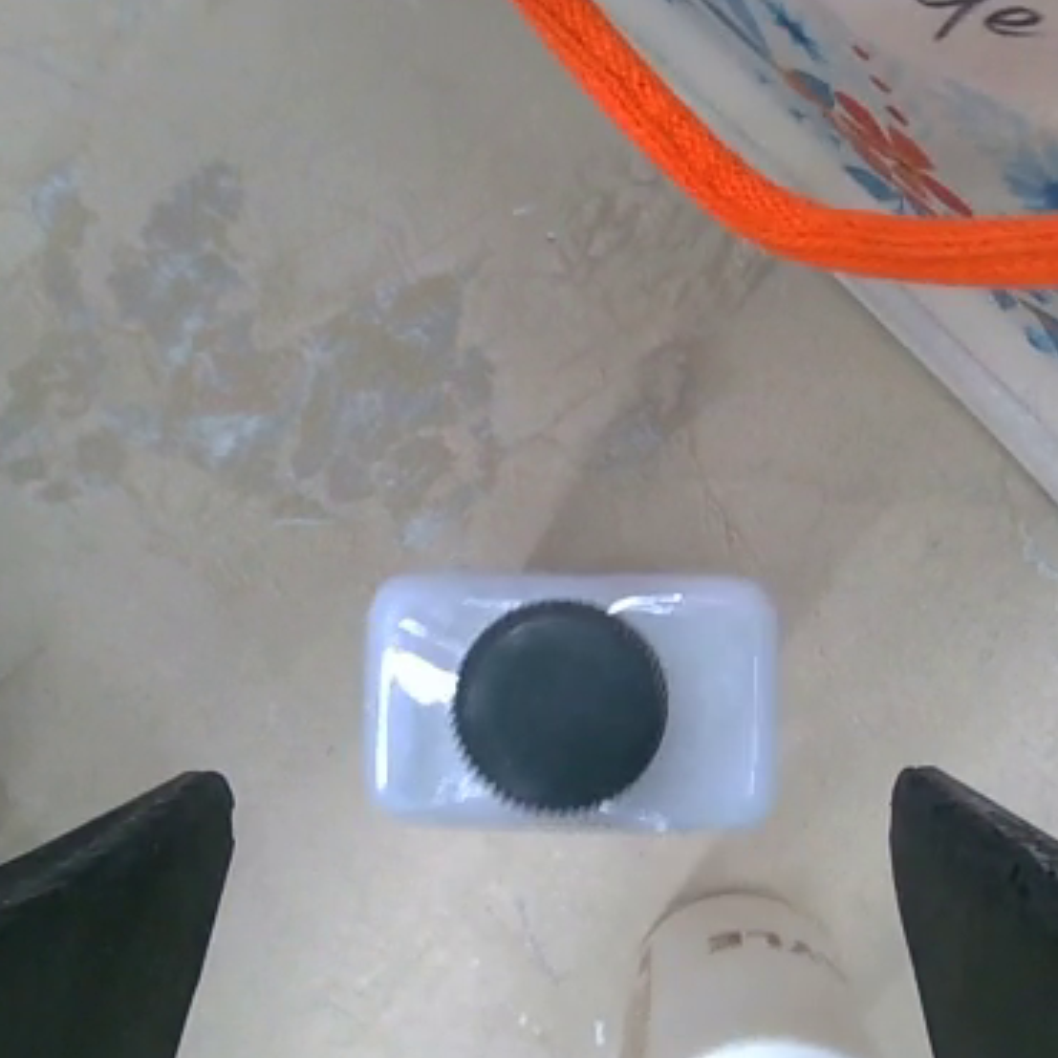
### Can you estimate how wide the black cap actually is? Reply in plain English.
Something like 1.4 in.

